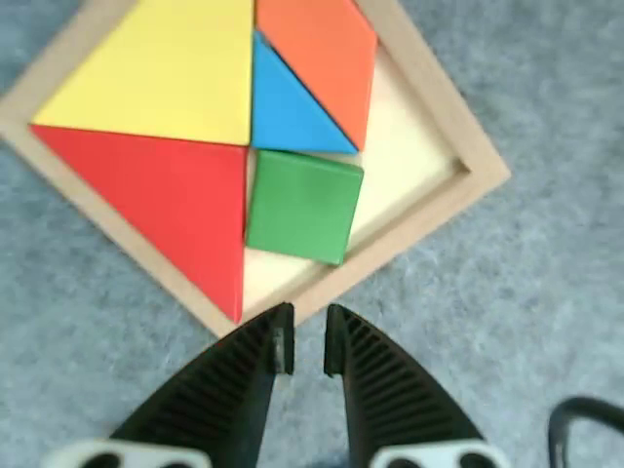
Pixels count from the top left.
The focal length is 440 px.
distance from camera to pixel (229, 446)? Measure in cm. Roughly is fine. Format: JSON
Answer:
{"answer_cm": 8}
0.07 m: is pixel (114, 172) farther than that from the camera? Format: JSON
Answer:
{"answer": true}
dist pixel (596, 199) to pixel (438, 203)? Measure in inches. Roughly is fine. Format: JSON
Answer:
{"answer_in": 2}
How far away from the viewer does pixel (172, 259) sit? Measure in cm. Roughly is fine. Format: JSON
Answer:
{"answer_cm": 16}
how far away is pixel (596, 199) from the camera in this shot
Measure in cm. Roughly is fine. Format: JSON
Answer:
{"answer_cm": 16}
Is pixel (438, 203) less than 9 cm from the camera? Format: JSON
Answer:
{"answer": false}
